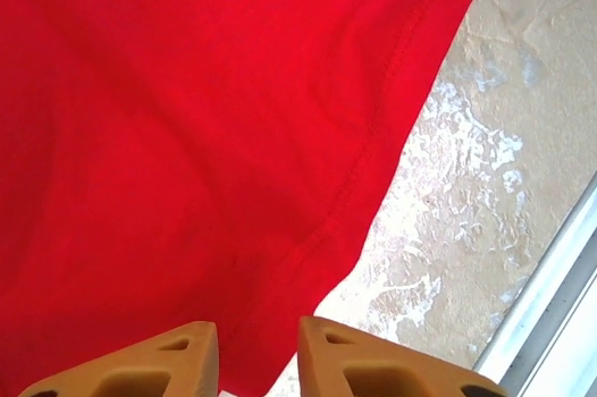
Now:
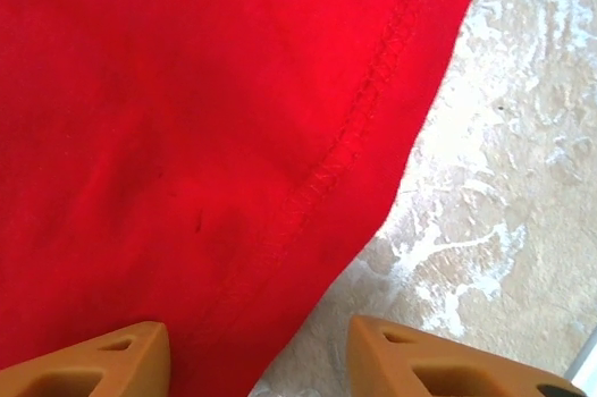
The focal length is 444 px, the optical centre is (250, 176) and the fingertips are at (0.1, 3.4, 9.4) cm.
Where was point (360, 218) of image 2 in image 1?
[337, 265]
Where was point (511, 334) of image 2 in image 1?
[430, 350]
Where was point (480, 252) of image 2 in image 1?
[412, 293]
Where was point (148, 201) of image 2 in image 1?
[202, 243]
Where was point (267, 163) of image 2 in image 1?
[281, 226]
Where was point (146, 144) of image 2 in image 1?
[205, 206]
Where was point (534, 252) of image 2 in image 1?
[446, 296]
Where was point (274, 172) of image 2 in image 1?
[285, 232]
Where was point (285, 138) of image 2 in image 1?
[294, 212]
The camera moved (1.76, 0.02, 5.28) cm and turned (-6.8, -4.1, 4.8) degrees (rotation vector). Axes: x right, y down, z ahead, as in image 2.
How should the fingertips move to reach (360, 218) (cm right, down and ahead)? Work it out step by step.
Same point in image 1: (337, 265)
Lens distortion: small, but the point shifts too little to triangulate reliably
Depth by eye ≈ 9.8 cm
Right of the camera = (x − centre x) × depth ÷ focal length = (360 − 250) × 9.8 ÷ 444 = 2.4 cm
Down from the camera = (y − centre y) × depth ÷ focal length = (218 − 176) × 9.8 ÷ 444 = 0.9 cm
From the fingertips = (right, down, depth) − fingertips = (2.4, 0.9, 9.8) − (0.1, 3.4, 9.4) = (2.3, -2.5, 0.4) cm
Would the fingertips close on that exact spot? no
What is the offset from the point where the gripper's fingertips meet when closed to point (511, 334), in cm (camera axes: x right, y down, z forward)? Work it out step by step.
Same point in image 1: (430, 350)
Lens distortion: small
Without the rotation = (430, 350) rotated by (6.8, 4.1, -4.8) degrees = (473, 280)
Parallax in y = 280 − 334 = -54 px
Pixels from centre = 280 − 176 = 104 px
Depth = (focal length × move down − pixels from centre × move ahead) ÷ parallax = (444 × 0.02 − 104 × 5.28) ÷ (-54) = (8.88 − 549.12) ÷ (-54) = -540.24 ÷ (-54) = 10.0 cm
Right of the camera = (x − centre x) × depth ÷ focal length = (511 − 250) × 10.0 ÷ 444 = 5.9 cm
Down from the camera = (y − centre y) × depth ÷ focal length = (334 − 176) × 10.0 ÷ 444 = 3.6 cm
From the fingertips = (right, down, depth) − fingertips = (5.9, 3.6, 10.0) − (0.1, 3.4, 9.4) = (5.8, 0.2, 0.6) cm
Would the fingertips close on that exact spot? no
